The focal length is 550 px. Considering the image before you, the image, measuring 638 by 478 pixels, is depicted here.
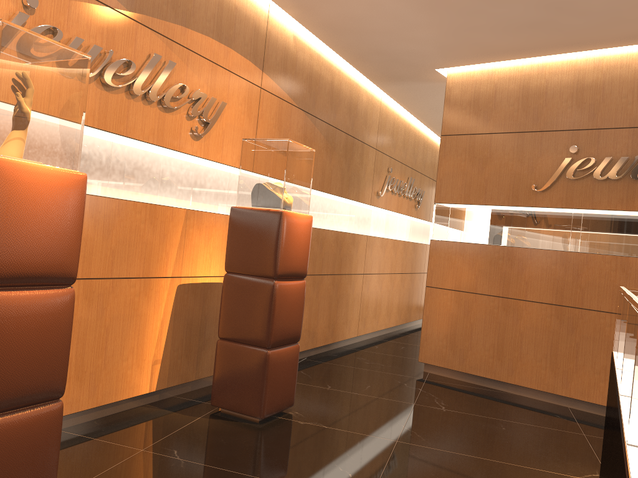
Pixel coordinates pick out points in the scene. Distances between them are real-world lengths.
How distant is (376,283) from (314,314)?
1.85 m

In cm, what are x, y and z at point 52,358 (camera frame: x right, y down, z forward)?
(-110, 49, 228)

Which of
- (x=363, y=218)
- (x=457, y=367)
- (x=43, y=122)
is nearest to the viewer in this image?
(x=43, y=122)

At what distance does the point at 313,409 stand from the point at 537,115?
11.7 ft

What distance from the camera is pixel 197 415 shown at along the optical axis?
12.7 ft

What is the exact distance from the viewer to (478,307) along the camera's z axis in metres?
5.68

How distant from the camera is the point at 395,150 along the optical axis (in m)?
7.97

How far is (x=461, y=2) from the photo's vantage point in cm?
438

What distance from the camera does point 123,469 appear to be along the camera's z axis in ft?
9.58

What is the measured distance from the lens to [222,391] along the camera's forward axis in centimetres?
397

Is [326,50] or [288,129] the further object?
[326,50]

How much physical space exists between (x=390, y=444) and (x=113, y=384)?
1887mm

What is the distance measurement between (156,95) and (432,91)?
412 cm

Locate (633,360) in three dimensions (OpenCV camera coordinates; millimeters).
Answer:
(855, 331, 1502)

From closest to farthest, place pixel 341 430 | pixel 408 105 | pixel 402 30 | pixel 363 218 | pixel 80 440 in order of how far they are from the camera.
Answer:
pixel 80 440 < pixel 341 430 < pixel 402 30 < pixel 363 218 < pixel 408 105

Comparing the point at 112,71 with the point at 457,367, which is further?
the point at 457,367

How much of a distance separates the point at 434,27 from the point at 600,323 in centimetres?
305

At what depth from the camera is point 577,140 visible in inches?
205

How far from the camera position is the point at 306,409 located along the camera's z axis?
4284 millimetres

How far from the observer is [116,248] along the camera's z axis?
11.7ft

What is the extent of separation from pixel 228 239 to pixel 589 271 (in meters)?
3.32

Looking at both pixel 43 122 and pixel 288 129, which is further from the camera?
pixel 288 129

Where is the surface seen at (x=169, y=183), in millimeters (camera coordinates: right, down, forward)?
(-1070, -395, 3960)
